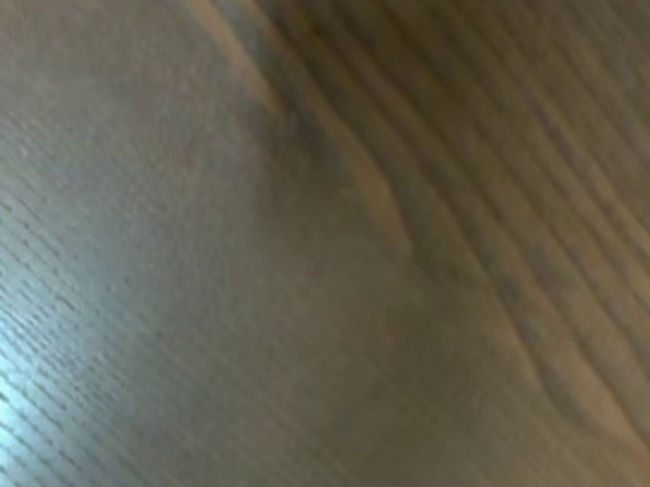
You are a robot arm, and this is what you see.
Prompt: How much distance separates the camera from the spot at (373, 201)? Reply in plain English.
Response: Looks like 0.267 m.

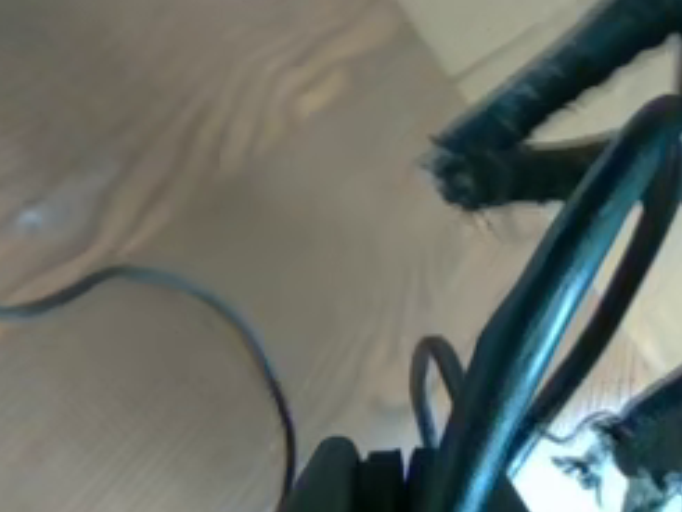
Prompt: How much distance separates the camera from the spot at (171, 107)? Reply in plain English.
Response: Looks like 0.608 m.

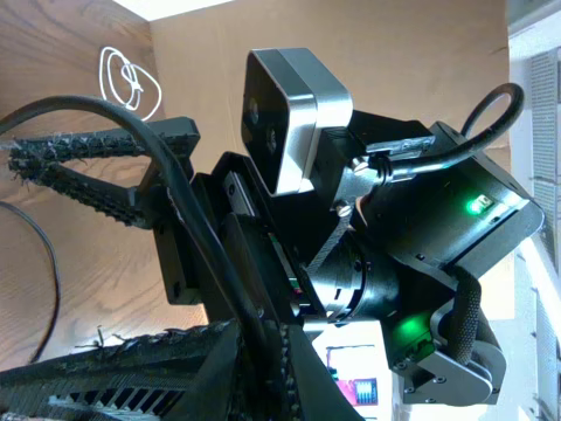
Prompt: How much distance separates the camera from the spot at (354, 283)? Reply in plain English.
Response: Looks like 0.192 m.

